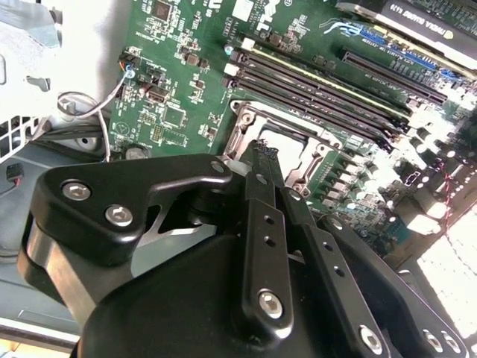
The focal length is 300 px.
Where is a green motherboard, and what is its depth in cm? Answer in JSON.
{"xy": [173, 110], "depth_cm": 24.8}
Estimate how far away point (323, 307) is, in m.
0.074
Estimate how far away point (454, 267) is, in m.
0.242
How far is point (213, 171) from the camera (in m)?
0.110
